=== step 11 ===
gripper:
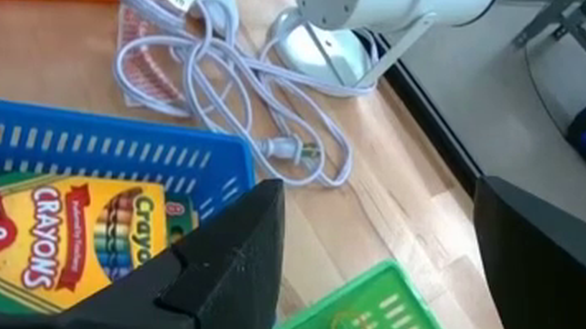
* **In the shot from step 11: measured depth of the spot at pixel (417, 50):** 2.39 meters
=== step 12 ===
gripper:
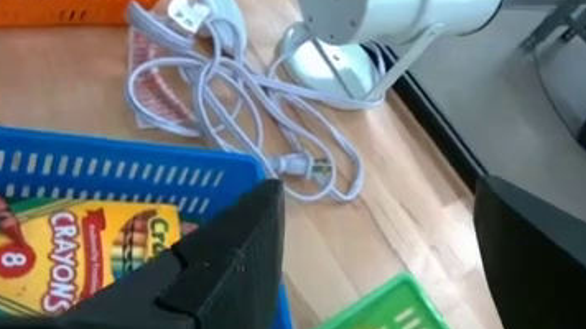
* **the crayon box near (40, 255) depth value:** 0.26 meters
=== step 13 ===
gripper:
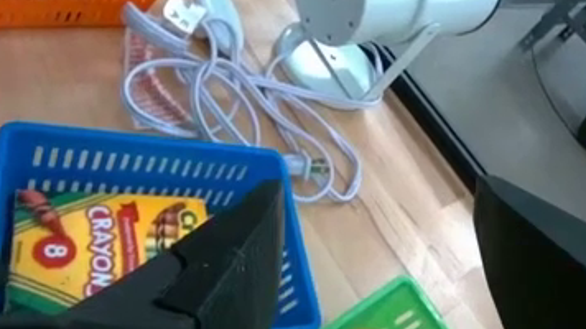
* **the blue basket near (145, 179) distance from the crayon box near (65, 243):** 0.05 meters
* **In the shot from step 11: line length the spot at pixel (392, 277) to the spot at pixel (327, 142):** 0.15 meters
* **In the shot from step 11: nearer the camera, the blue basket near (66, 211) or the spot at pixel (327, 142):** the blue basket near (66, 211)
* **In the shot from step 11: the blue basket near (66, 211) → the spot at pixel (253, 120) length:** 0.17 meters
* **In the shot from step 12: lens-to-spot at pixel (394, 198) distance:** 0.45 meters
